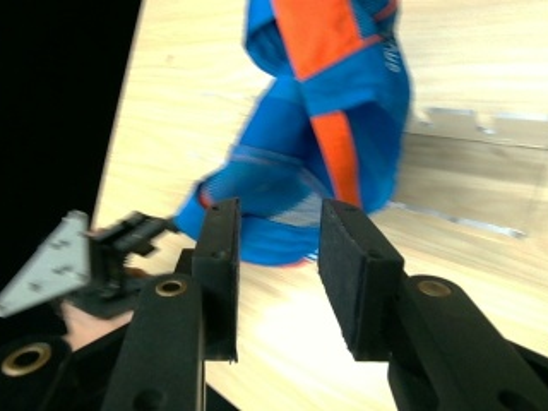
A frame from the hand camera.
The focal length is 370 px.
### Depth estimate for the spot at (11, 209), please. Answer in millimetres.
1044 mm, roughly.

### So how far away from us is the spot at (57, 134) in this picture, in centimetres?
That's 107 cm.

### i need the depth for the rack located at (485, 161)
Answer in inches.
Close to 11 in.

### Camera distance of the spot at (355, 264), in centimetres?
Roughly 8 cm from the viewpoint.

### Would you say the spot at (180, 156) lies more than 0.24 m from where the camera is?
yes

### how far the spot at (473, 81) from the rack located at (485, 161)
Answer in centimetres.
6 cm

